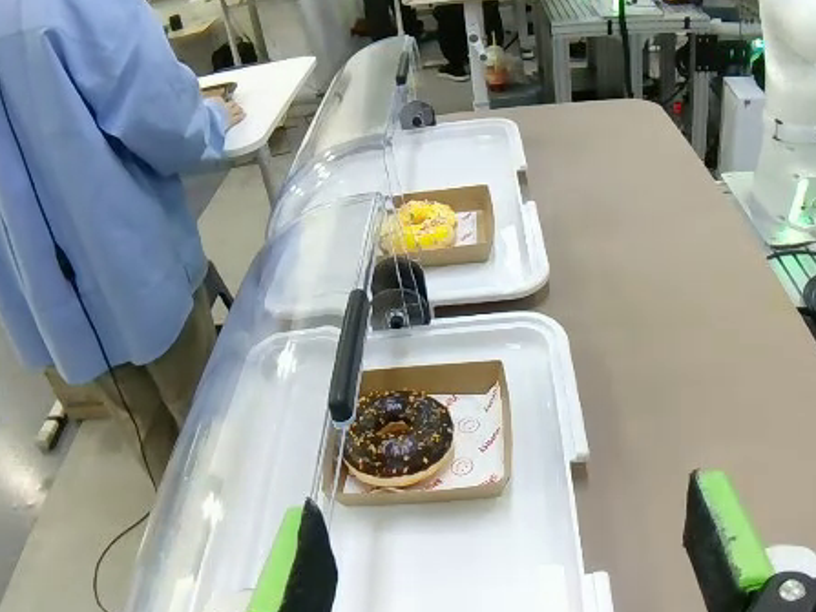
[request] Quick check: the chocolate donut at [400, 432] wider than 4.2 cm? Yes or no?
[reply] yes
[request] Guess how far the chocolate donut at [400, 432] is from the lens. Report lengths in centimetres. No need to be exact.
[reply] around 52 cm
